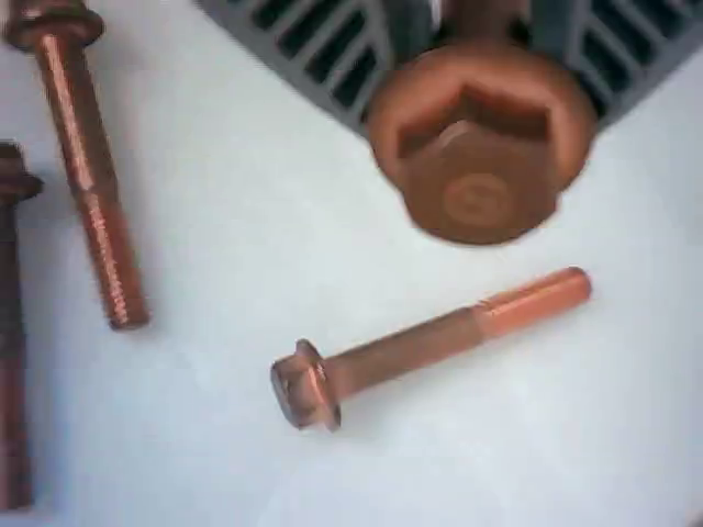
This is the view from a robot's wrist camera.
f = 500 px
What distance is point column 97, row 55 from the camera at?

~241 mm

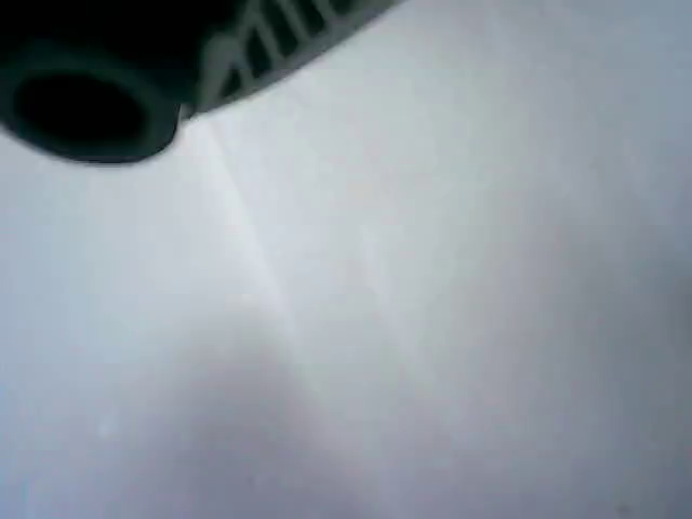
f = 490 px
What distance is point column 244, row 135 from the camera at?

~186 mm

